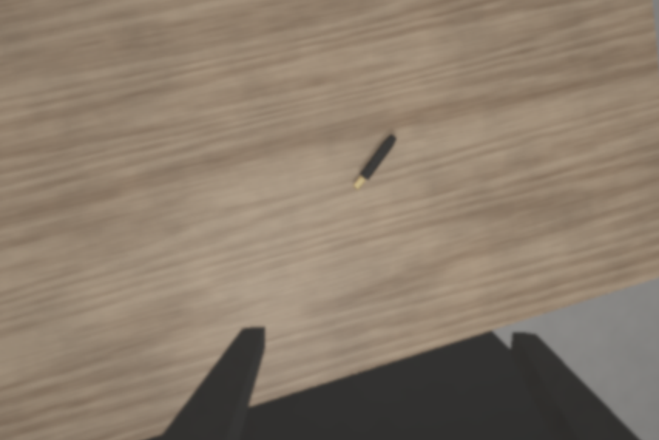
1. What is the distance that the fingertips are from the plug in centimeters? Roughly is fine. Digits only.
27
